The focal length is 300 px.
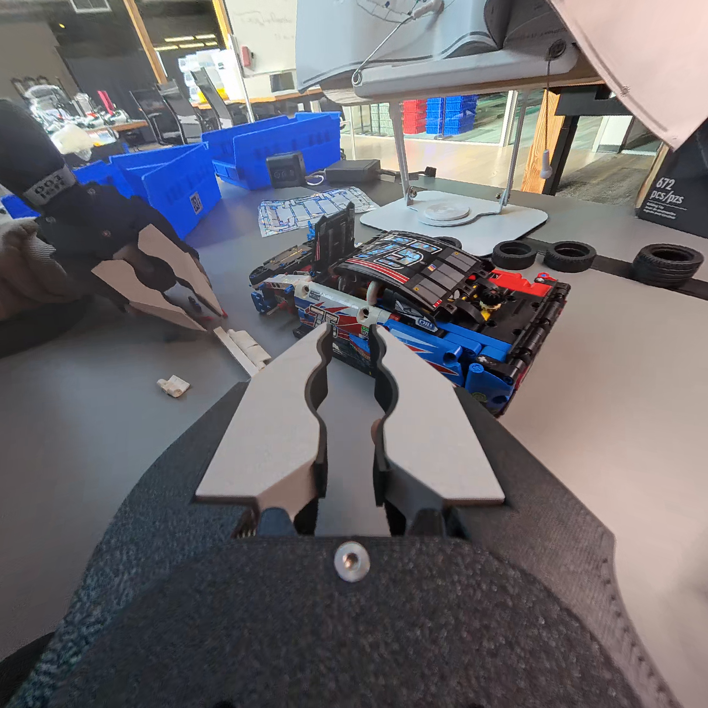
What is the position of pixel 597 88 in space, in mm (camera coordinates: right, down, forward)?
(986, -1074, 1202)

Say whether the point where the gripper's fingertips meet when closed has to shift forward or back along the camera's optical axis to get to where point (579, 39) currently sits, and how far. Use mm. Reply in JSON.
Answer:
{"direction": "forward", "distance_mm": 47}

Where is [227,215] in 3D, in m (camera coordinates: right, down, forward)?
(-0.242, -0.266, 0.570)

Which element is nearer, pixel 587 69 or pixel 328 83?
pixel 587 69

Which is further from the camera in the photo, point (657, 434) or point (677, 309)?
point (677, 309)

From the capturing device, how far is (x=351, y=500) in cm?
16.7

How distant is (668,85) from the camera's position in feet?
0.691

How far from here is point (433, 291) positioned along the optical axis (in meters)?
0.195

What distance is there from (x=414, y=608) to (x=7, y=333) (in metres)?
0.469

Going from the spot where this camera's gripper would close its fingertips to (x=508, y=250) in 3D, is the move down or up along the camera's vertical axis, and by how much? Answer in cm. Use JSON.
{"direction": "up", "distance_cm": 10.1}

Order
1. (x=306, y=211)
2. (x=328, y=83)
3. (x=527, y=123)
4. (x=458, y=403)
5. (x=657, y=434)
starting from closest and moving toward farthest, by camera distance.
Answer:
(x=458, y=403), (x=657, y=434), (x=328, y=83), (x=306, y=211), (x=527, y=123)

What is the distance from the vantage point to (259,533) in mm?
61

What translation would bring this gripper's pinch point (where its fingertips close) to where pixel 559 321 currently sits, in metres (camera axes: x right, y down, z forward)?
(0.172, -0.013, 0.097)

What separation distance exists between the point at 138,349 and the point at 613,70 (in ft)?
1.476

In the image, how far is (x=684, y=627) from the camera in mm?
117

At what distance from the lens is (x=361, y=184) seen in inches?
24.27

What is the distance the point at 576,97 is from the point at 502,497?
187.2 cm

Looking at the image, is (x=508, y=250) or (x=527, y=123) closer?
(x=508, y=250)

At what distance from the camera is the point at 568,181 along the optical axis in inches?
93.19

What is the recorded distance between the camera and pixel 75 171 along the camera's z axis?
1.727 ft

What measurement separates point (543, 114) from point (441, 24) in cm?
242.6

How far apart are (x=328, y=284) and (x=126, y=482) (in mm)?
196

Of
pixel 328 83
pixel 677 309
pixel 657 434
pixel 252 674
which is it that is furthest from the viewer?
pixel 328 83

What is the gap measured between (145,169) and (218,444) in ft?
2.629

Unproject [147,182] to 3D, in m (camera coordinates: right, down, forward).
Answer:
(-0.288, -0.239, 0.414)

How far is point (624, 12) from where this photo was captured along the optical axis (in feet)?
0.643

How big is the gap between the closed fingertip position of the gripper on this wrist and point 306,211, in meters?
0.459
